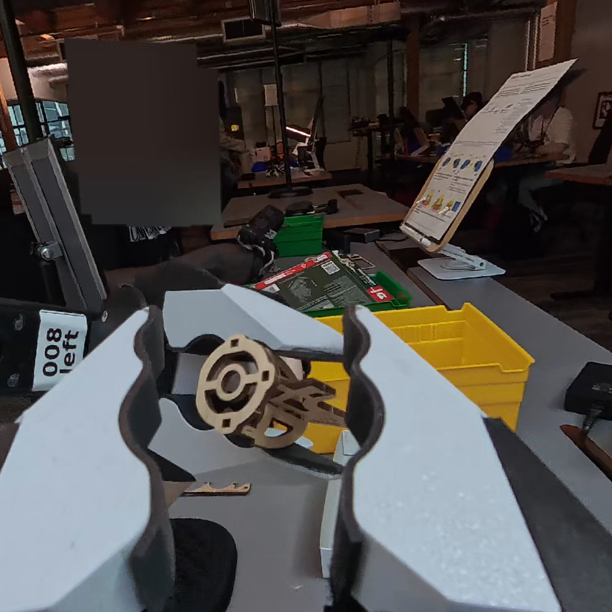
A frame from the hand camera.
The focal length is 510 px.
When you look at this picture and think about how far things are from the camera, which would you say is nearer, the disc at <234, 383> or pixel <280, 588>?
the disc at <234, 383>
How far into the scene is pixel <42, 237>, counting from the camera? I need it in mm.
about 829 mm
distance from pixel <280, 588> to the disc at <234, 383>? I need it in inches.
about 13.0 in
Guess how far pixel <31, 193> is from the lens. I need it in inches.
about 31.2 in
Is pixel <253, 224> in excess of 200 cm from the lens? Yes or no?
no
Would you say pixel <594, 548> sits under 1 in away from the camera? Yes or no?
no
